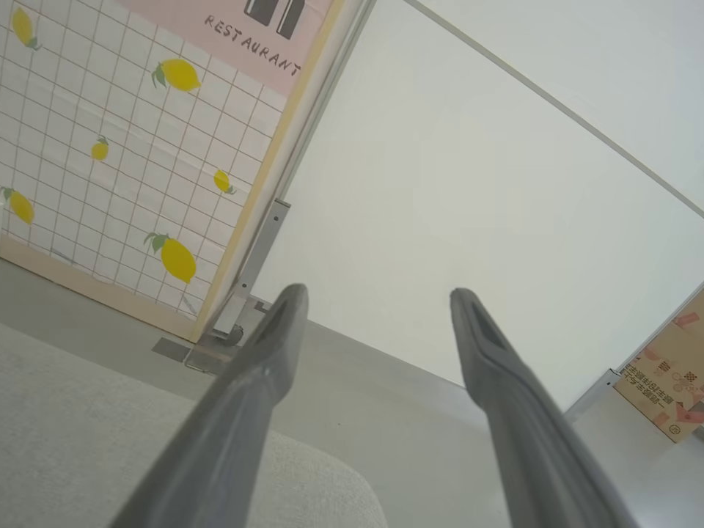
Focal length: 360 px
### Depth of the spot at pixel column 657, row 310 from the viewer? Use metres.
1.028 meters

### does the spot at pixel column 404, row 480 sit further than 0.53 meters away from the lens
Yes

### Could you check which is nearer to the camera, the spot at pixel column 652, row 389 or the spot at pixel column 29, row 135?
The spot at pixel column 29, row 135

